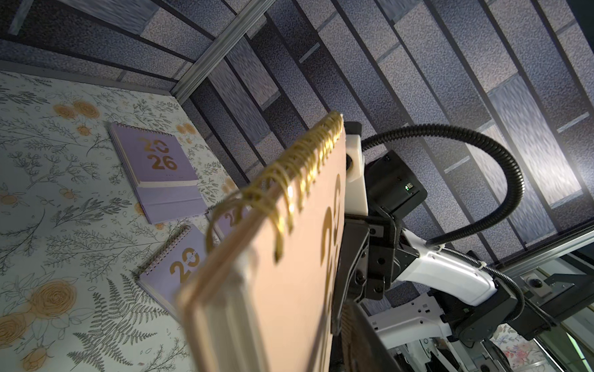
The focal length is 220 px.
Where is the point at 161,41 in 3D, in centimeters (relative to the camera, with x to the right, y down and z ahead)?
(-34.4, -34.3, 56.7)

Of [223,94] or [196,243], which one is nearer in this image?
[196,243]

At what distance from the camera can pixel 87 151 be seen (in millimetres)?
391

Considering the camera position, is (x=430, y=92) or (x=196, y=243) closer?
(x=196, y=243)

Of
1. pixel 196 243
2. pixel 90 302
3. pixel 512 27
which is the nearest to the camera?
pixel 90 302

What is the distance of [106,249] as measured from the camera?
340 mm

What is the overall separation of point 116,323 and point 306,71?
681 millimetres

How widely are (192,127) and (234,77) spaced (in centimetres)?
20.6

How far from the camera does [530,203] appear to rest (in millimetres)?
643

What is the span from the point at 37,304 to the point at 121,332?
0.095 meters

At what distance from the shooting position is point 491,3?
0.553m

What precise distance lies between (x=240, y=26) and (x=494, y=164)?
0.829 m

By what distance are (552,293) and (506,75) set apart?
1.826ft

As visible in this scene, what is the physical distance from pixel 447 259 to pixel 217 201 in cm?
52.7

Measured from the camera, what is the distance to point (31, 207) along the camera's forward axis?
29.5 centimetres

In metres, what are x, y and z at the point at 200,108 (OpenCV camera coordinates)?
(-0.337, -0.253, 0.783)

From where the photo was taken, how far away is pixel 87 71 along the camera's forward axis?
0.497 m

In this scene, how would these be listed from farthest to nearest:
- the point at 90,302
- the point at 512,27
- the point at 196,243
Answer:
the point at 512,27 → the point at 196,243 → the point at 90,302

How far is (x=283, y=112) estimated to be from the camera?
0.724 m

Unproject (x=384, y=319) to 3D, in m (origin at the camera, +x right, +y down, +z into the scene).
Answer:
(0.187, 0.266, 0.483)

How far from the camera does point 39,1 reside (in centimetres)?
35.3

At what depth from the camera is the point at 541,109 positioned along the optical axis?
0.582 meters

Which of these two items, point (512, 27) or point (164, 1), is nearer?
point (164, 1)
